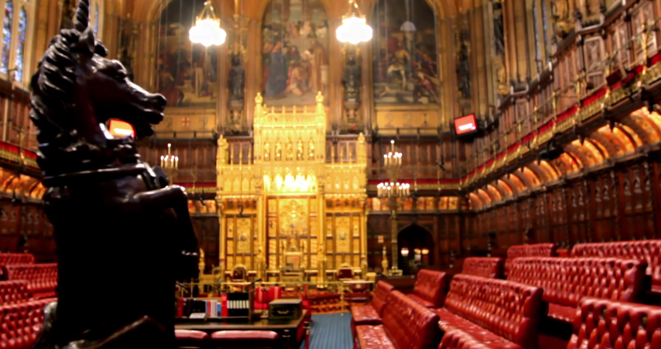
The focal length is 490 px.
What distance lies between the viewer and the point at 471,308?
6.20 m

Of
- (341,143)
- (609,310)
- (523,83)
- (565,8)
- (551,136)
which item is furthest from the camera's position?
(341,143)

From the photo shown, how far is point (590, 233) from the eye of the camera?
12.8m

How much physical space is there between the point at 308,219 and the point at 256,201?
2.46 m

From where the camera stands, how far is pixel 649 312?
293cm

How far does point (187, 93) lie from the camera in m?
27.8

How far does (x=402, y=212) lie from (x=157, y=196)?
73.8 ft

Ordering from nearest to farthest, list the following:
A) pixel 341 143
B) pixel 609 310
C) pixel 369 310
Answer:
pixel 609 310
pixel 369 310
pixel 341 143

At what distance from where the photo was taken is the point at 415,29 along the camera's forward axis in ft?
92.5

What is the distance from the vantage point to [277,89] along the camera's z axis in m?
27.5

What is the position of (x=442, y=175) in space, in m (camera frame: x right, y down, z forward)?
(5.94, 0.04, 26.17)

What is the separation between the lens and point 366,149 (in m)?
25.9

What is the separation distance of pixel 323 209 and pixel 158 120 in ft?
60.6

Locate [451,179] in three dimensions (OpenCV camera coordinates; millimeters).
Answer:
(6234, 234, 25312)

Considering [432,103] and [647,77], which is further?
[432,103]

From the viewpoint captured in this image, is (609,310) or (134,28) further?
(134,28)

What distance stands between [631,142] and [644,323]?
31.0 feet

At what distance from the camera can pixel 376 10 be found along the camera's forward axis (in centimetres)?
2853

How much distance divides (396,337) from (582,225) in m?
9.93

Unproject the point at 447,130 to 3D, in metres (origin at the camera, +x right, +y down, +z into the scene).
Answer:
(6.31, -2.37, 26.61)

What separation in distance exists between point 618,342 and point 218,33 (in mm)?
11721

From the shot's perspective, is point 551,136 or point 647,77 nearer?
point 647,77

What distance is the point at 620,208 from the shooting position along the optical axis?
1158cm
